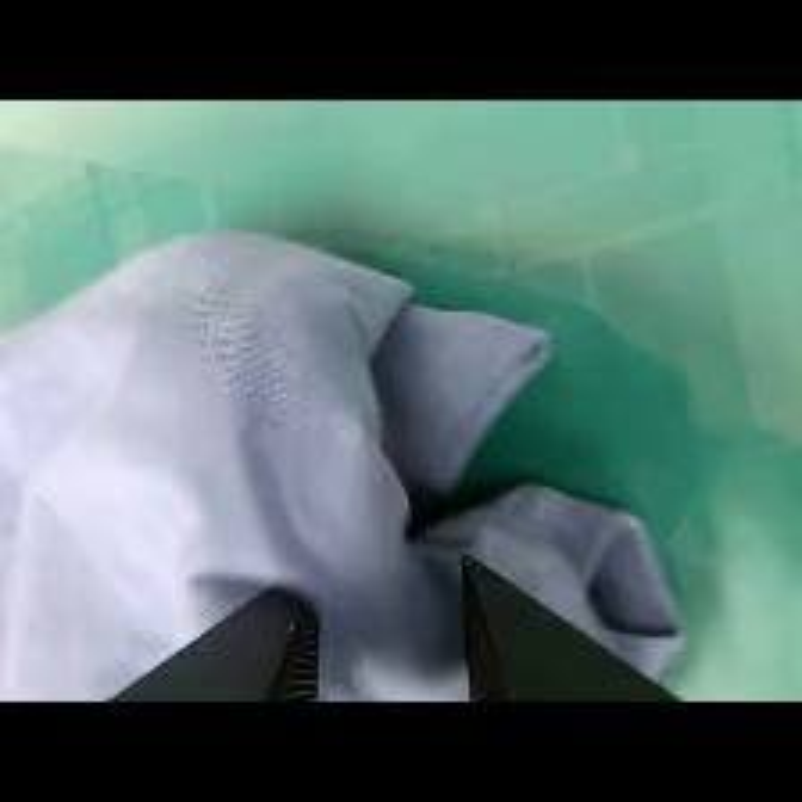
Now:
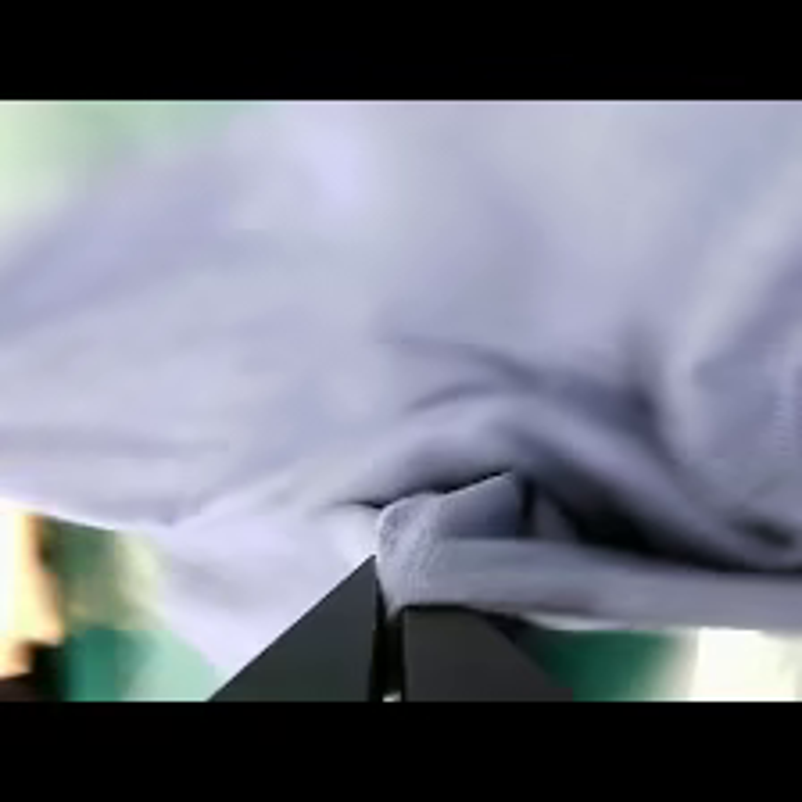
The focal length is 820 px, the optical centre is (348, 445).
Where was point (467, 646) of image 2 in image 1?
on the gripper
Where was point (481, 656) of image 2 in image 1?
on the gripper
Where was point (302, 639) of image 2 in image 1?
on the gripper
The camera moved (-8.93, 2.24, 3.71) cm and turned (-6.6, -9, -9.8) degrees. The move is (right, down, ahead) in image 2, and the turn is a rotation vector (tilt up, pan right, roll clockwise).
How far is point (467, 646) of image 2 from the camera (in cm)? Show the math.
In image 1: it moves with the camera, so can't triangulate
Depth by eye ≈ 14.4 cm
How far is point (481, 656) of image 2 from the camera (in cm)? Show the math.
In image 1: it moves with the camera, so can't triangulate
Depth by eye ≈ 13.9 cm
